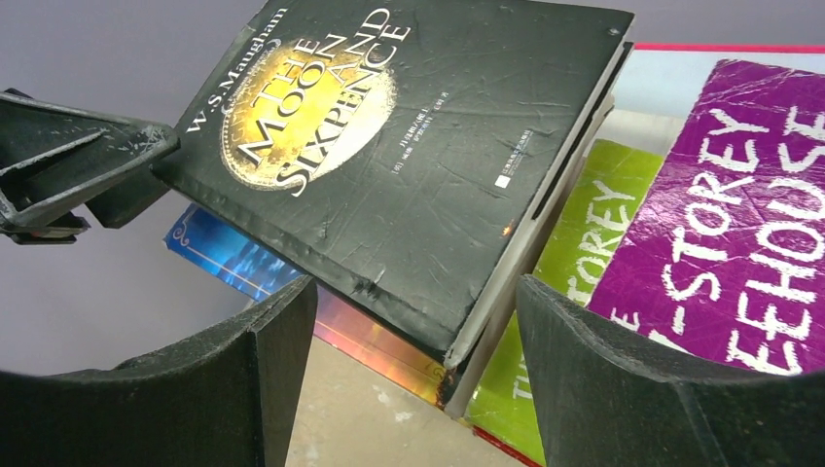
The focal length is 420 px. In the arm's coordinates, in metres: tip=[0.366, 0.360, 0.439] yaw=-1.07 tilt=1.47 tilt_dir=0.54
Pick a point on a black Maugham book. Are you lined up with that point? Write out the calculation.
Black Maugham book: pixel (382, 124)
Spot straight below the gripper: (415, 283)
Gap right in the image ≈ -0.011 m
Gap up in the image ≈ 0.073 m
Image right, in the arm's axes = (cos(yaw), sin(yaw)) = (cos(-1.07), sin(-1.07)) = (0.480, -0.877)
Image up, in the arm's axes = (-sin(yaw), cos(yaw)) = (0.877, 0.480)
Move = gap right · image right + gap up · image up = -0.011 · (0.480, -0.877) + 0.073 · (0.877, 0.480) = (0.059, 0.045) m
Goal = tip + move = (0.366, 0.360) + (0.059, 0.045) = (0.425, 0.405) m
Distance to move = √(0.059² + 0.045²) = 0.074 m
Lined up (within 0.02 m)? 0.074 ≥ 0.02, so no
